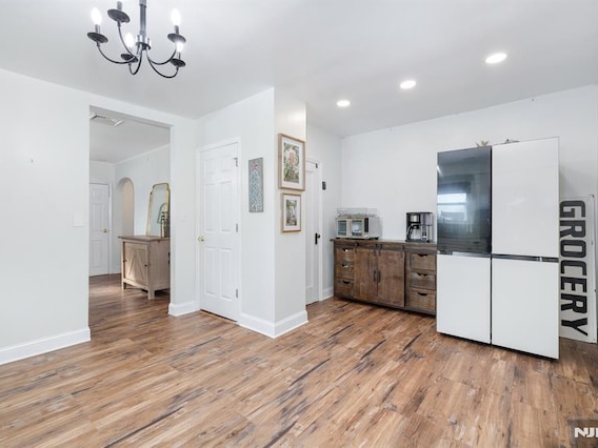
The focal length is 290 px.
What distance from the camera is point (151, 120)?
372 cm

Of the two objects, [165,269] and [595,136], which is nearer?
[595,136]

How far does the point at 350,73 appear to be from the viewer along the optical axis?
9.18 ft

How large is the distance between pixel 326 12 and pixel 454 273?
104 inches

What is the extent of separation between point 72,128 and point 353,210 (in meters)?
3.60

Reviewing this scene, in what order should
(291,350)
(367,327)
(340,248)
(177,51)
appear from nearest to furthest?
(177,51), (291,350), (367,327), (340,248)

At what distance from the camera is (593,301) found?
2.90 m

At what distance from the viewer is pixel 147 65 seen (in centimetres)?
261

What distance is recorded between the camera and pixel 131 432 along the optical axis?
1765mm

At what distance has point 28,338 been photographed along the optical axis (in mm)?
2800

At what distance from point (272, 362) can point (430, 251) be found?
2.33m

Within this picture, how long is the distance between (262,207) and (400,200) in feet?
7.47

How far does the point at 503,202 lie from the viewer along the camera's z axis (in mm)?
2775

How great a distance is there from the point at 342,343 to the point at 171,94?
3.24 m

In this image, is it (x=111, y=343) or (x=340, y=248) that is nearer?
(x=111, y=343)

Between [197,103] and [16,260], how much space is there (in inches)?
94.6

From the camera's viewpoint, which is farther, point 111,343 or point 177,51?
point 111,343

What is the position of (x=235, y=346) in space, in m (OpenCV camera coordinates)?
(-0.64, 1.23, 2.95)

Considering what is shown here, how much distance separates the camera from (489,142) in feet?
12.2

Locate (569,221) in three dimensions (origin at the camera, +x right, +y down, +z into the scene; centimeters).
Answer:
(281, -3, 305)

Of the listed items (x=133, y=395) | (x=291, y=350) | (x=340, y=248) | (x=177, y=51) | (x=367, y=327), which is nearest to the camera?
(x=177, y=51)

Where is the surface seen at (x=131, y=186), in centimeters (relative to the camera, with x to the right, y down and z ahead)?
(-422, -94, 744)

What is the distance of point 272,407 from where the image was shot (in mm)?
1991
